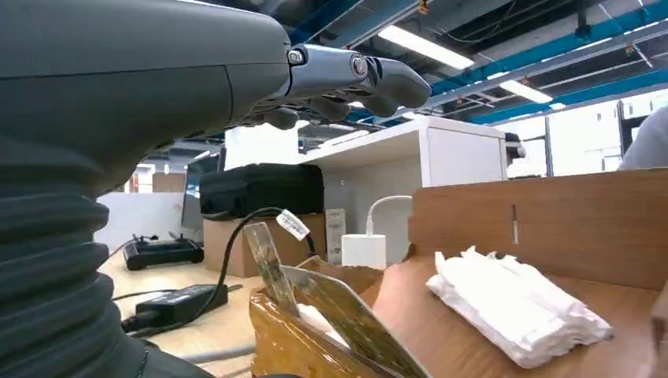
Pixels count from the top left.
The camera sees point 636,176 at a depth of 6 in.
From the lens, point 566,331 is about 6 in away.
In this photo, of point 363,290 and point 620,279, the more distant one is point 363,290.
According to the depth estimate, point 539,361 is 6 in from the camera.
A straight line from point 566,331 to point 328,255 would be 24 in long.
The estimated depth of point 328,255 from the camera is 29 in.
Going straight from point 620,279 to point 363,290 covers 6 in.
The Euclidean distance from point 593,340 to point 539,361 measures 1 in.
